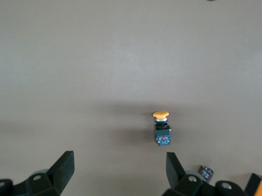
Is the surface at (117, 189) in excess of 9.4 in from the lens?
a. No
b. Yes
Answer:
b.
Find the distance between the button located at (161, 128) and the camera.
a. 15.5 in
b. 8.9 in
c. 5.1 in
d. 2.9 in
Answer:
a.
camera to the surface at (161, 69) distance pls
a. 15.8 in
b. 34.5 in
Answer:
a.
